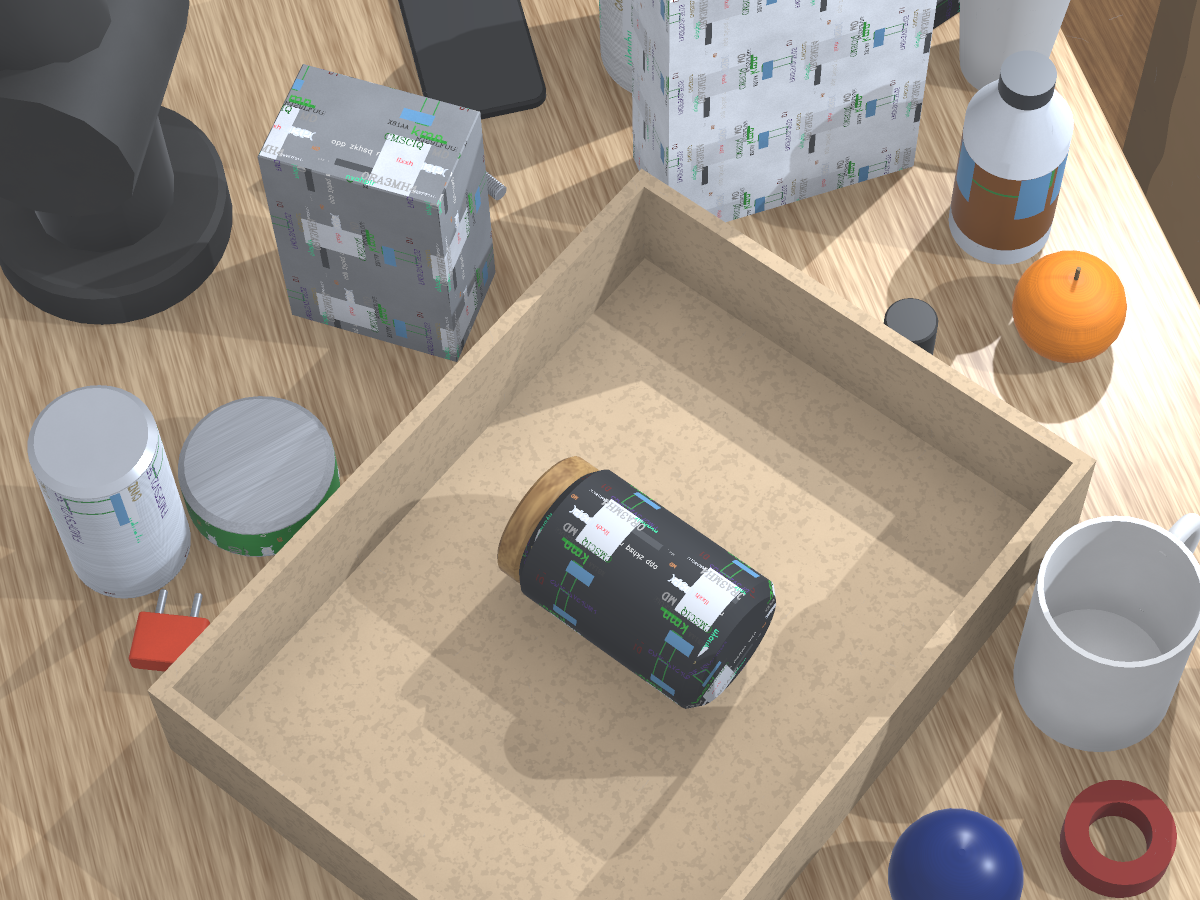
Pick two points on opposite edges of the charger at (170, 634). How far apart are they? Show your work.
Real span ≈ 3.0 cm
Opposite edges: (147, 612), (186, 648)
Apparent span = √((186 − 147)² + (648 − 612)²) = 53 px
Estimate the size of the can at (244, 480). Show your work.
Real span ≈ 8.8 cm
Opposite edges: (198, 529), (309, 411)
Apparent span = √((309 − 198)² + (529 − 411)²) = 162 px
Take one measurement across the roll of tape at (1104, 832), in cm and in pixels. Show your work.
Real span ≈ 5.5 cm
Opposite edges: (1066, 815), (1169, 862)
Apparent span = √((1169 − 1066)² + (862 − 815)²) = 113 px
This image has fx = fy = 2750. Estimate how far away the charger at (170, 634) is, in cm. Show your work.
Depth = focal length × real span / apparent span = 2750 × 3.0 / 53 = 155.7 cm
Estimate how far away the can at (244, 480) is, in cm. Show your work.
Depth = focal length × real span / apparent span = 2750 × 8.8 / 162 = 149.4 cm
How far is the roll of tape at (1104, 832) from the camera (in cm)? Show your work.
Depth = focal length × real span / apparent span = 2750 × 5.5 / 113 = 133.8 cm
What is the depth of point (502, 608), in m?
1.471
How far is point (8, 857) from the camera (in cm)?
141.0
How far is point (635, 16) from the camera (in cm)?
148.8
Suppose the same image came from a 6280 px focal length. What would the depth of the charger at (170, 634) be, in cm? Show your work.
Depth = focal length × real span / apparent span = 6280 × 3.0 / 53 = 355.5 cm
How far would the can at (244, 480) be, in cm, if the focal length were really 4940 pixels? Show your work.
Depth = focal length × real span / apparent span = 4940 × 8.8 / 162 = 268.3 cm
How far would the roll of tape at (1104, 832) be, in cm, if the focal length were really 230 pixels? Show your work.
Depth = focal length × real span / apparent span = 230 × 5.5 / 113 = 11.2 cm
